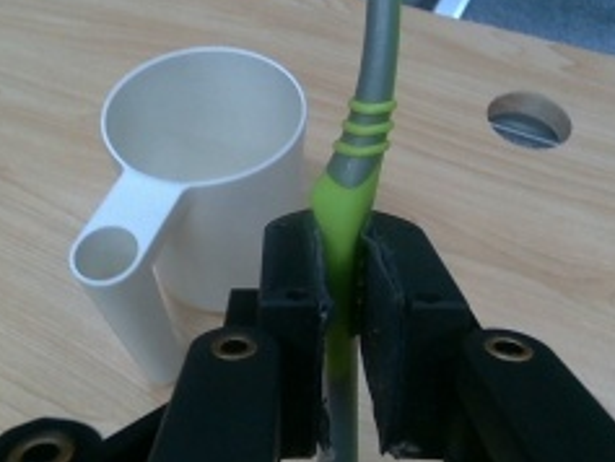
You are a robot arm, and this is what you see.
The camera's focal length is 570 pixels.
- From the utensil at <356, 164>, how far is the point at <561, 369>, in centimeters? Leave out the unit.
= 4.4
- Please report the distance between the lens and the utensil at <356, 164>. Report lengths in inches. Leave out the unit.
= 3.7
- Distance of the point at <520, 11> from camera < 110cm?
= No
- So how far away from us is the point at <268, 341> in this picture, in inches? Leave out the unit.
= 2.9
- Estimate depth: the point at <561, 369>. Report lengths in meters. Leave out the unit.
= 0.067
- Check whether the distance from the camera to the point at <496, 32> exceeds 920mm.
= No
